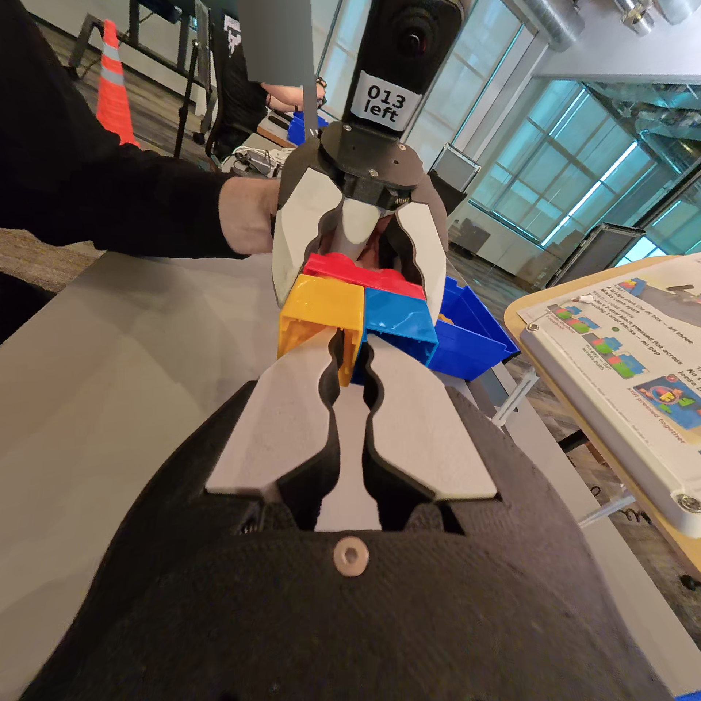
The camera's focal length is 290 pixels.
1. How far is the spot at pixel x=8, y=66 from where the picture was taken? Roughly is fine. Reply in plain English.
From the lens, the spot at pixel x=8, y=66 is about 23 centimeters away.
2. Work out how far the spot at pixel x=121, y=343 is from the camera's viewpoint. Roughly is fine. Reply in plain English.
In this image, the depth of the spot at pixel x=121, y=343 is roughly 28 centimeters.
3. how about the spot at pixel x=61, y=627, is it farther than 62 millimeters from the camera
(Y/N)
Y
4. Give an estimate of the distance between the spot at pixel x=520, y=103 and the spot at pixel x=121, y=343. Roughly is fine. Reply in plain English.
The segment joining the spot at pixel x=520, y=103 and the spot at pixel x=121, y=343 has a length of 590 centimeters.
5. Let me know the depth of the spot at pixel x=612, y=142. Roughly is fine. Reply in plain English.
The camera sees the spot at pixel x=612, y=142 at a depth of 478 centimeters.
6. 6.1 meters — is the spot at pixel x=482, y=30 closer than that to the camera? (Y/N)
Y
